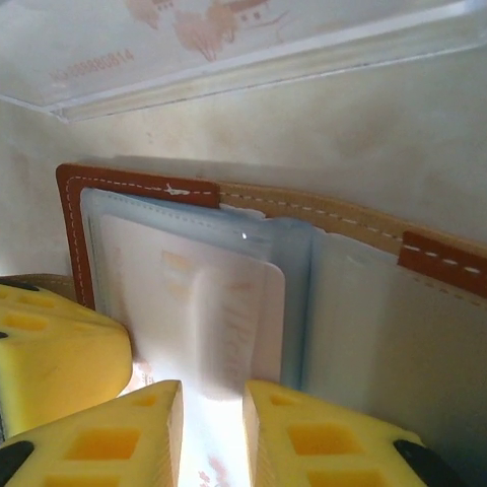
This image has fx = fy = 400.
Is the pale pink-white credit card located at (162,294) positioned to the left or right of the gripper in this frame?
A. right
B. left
B
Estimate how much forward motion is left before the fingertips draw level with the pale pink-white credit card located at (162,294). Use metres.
0.024 m.
